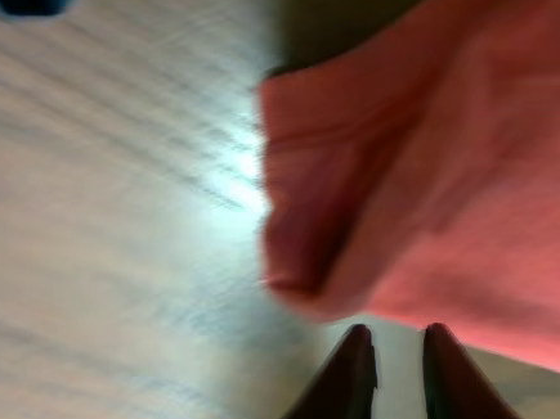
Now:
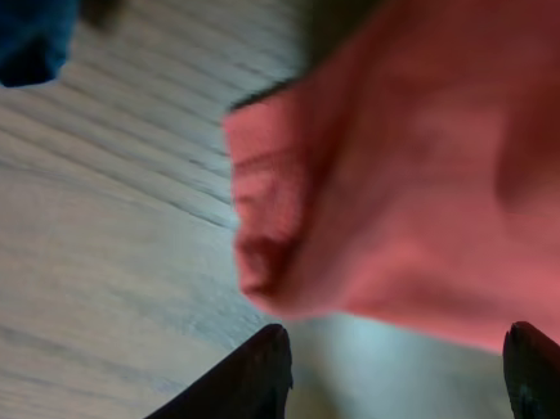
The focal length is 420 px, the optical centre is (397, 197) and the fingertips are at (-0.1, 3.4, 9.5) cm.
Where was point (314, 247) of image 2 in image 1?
[359, 242]
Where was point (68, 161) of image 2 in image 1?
[62, 119]
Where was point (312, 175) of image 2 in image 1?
[359, 159]
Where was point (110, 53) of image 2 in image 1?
out of view
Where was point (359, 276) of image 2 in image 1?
[393, 274]
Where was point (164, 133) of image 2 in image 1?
[185, 93]
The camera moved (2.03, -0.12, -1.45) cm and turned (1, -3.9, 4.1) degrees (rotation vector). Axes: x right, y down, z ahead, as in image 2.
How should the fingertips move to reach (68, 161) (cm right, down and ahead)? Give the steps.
Match in image 1: (62, 119)
Lens distortion: small
With the camera's turn undone = (62, 119) rotated by (-1, 3.9, -4.1) degrees = (103, 152)
Parallax in x = 103 − 68 = 35 px
Pixels from centre = 103 − 397 = -294 px
Depth = (focal length × move right − pixels from centre × move ahead) / parallax = (420 × 2.03 − (-294) × (-1.45)) / 35 = (852.6 − 426.3) / 35 = 426.3 / 35 = 12.2 cm
Right of the camera ≈ -9.7 cm
Down from the camera ≈ -1.1 cm
Offset = (right, down, depth) − fingertips = (-9.7, -1.1, 12.2) − (-0.1, 3.4, 9.5) = (-9.6, -4.5, 2.7) cm
Between the fingers? no
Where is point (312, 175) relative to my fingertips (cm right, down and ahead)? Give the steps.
Match in image 1: (359, 159)
Lens distortion: small
With the camera's turn undone = (359, 159) rotated by (-1, 3.9, -4.1) degrees = (385, 168)
Parallax in x = 385 − 312 = 73 px
Pixels from centre = 385 − 397 = -12 px
Depth = (focal length × move right − pixels from centre × move ahead) / parallax = (420 × 2.03 − (-12) × (-1.45)) / 73 = (852.6 − 17.4) / 73 = 835.2 / 73 = 11.4 cm
Right of the camera = (x − centre x) × depth / focal length = (312 − 397) × 11.4 / 420 = -2.3 cm
Down from the camera = (y − centre y) × depth / focal length = (175 − 197) × 11.4 / 420 = -0.6 cm
Offset = (right, down, depth) − fingertips = (-2.3, -0.6, 11.4) − (-0.1, 3.4, 9.5) = (-2.2, -4.0, 1.9) cm
Between the fingers? no
